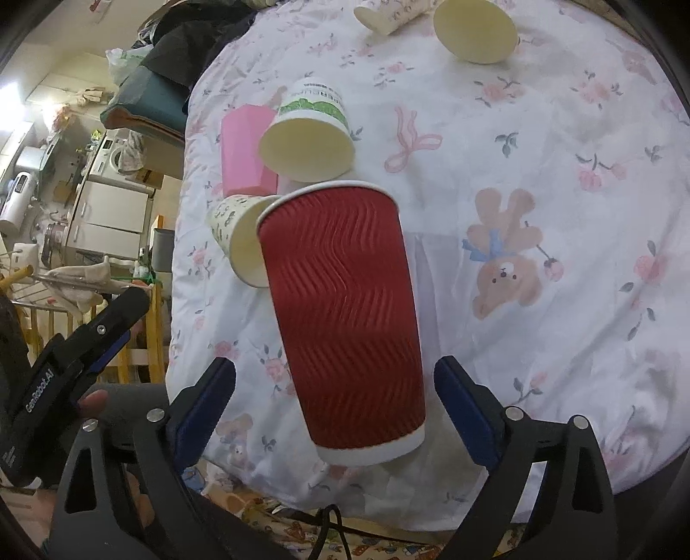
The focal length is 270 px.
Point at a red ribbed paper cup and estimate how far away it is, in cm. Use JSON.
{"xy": [331, 240], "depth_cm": 11.6}
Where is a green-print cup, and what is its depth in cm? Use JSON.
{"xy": [307, 144], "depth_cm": 17.4}
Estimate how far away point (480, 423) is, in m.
0.069
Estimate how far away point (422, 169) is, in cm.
16.5
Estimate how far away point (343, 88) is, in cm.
21.9
